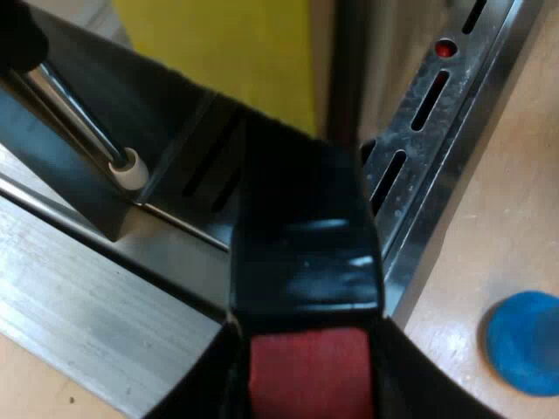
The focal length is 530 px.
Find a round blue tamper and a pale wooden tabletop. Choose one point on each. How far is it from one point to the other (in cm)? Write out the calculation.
Round blue tamper: pixel (523, 342), depth ≈ 25.1 cm
Pale wooden tabletop: pixel (488, 244), depth ≈ 28.8 cm
Offset in the image plane ≈ 4.4 cm
Depth offset = 28.8 − 25.1 = 3.7 cm
Total distance = √(offset in the image plane² + depth offset²) = √(4.4² + 3.7²) = 5.7 cm
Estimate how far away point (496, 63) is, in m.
0.262
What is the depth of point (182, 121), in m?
0.253
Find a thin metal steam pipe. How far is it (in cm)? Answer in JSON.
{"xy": [78, 118], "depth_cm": 18.0}
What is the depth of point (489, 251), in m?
0.287
